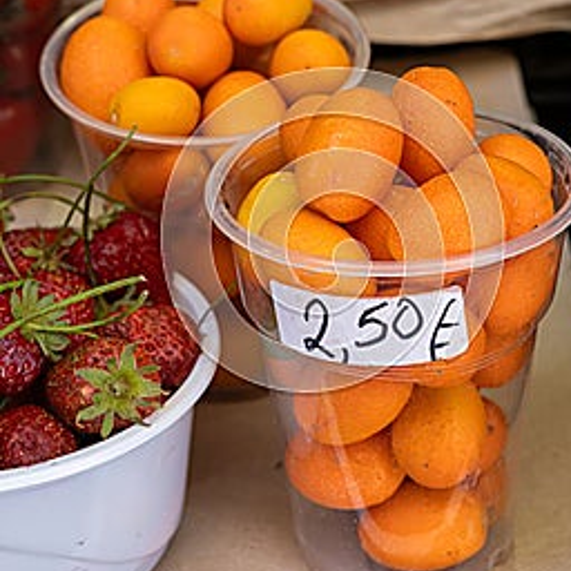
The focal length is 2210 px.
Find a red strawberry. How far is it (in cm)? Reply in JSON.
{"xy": [103, 386], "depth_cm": 58.7}
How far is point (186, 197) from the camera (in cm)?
62.8
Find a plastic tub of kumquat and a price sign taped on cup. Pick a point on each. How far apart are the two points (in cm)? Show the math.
Plastic tub of kumquat: at (400, 317), depth ≈ 56.6 cm
Price sign taped on cup: at (371, 326), depth ≈ 56.7 cm
Gap across the image ≈ 0.8 cm
Depth gap = 56.7 − 56.6 = 0.1 cm
Total distance = √(gap across the image² + depth gap²) = √(0.8² + 0.1²) = 0.8 cm
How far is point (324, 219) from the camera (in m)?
0.574
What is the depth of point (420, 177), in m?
0.585
